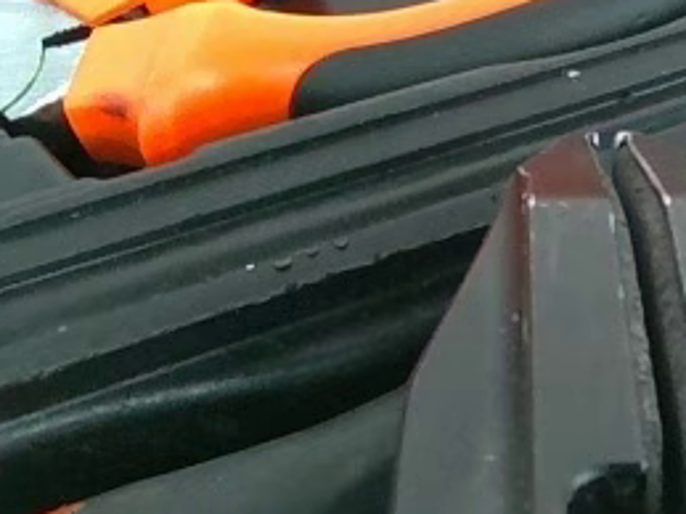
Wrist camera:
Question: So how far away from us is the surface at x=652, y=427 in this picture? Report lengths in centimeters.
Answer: 6 cm.

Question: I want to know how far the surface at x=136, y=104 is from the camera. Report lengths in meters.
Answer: 0.12 m.

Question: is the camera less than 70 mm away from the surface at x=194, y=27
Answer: No.

